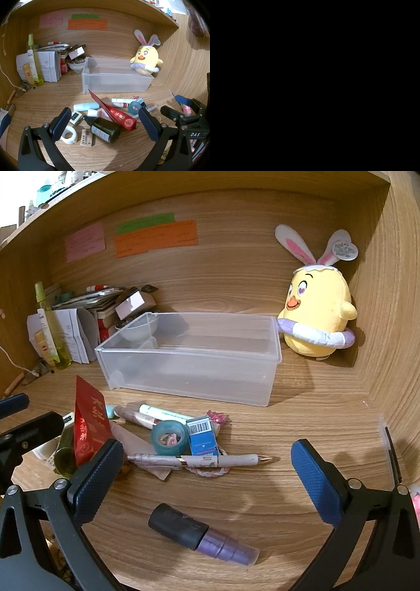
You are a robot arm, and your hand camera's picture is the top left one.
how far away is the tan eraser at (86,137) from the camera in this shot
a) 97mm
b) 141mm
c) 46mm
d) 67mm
b) 141mm
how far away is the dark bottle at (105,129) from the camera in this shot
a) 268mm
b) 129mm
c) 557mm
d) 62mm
b) 129mm
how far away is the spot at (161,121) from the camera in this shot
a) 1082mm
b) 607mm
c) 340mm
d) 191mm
d) 191mm
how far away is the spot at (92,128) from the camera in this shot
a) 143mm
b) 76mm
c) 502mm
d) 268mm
a) 143mm
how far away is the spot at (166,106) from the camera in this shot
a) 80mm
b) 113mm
b) 113mm
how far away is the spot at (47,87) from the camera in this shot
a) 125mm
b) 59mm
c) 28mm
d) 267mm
d) 267mm
